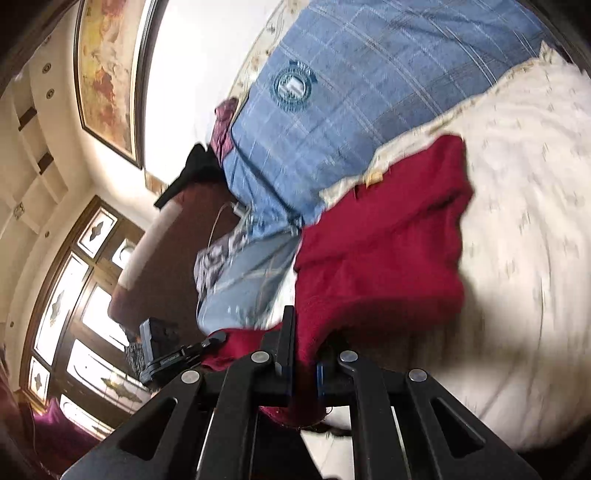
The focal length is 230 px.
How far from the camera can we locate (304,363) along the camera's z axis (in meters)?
0.079

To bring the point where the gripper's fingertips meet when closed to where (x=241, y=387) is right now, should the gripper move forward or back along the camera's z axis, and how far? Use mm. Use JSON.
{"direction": "back", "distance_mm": 70}

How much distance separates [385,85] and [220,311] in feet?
2.416

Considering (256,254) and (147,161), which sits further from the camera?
(147,161)

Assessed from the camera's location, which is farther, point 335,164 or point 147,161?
point 147,161

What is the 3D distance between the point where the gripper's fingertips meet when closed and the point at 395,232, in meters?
0.201

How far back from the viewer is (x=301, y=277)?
1.447 ft

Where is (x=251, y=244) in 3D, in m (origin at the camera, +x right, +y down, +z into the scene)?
(-0.160, -0.026, 0.770)

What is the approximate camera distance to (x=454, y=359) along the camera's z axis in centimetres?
14.7

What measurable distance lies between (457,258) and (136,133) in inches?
73.75

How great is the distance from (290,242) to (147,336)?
0.563 meters

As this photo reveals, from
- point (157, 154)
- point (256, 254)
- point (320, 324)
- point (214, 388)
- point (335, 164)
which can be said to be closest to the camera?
point (214, 388)

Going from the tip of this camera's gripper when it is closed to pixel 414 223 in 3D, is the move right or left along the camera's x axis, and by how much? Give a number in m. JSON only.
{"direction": "right", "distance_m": 0.139}

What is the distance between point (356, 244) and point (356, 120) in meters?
0.349

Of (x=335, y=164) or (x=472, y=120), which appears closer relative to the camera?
(x=472, y=120)

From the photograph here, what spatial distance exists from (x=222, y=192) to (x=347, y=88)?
0.722 m

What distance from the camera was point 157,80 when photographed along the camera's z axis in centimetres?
81.8

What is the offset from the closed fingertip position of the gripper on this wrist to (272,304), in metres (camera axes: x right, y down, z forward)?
(-0.076, 0.112, 0.505)

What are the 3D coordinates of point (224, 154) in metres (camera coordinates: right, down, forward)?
(-0.303, -0.394, 0.834)

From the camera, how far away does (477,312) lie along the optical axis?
0.147 meters

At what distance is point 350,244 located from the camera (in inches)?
13.65

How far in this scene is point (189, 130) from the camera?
3.482 ft

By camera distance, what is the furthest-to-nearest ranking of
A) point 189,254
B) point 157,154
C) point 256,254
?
1. point 157,154
2. point 189,254
3. point 256,254

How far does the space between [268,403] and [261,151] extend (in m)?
0.778

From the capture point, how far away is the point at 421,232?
0.230 meters

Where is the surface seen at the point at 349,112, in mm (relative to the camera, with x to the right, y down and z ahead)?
(126, -344, 477)

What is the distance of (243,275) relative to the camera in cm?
68.1
